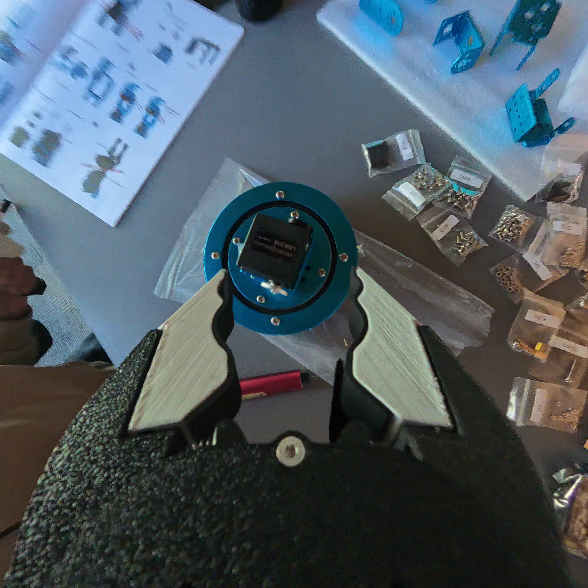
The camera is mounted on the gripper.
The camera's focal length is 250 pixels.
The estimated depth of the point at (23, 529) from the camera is 9.1 inches.
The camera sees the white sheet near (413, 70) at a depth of 10.5 inches.
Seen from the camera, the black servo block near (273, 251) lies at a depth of 6.6 inches.
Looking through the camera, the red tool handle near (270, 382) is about 9.6 inches away.
